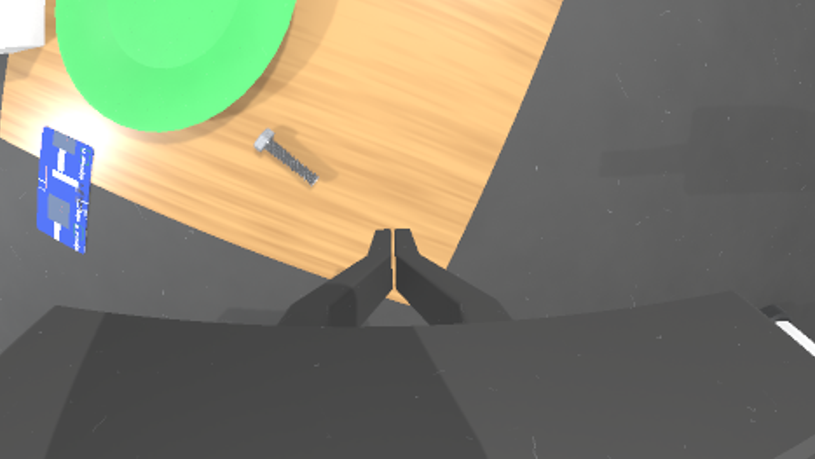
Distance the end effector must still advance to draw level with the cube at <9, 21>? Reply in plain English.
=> Roughly 2.2 in ahead of the tips.
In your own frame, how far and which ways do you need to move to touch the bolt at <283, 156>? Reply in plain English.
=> It's 2.4 in to the left, 0.7 in up and 3.3 in forward.
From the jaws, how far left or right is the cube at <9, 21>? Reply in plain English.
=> 9.5 in to the left.
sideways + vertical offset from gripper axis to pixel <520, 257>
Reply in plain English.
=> 3.3 in to the right and 2.0 in down to line up with pixel <520, 257>.
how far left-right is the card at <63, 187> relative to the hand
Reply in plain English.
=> That's 9.4 in to the left.
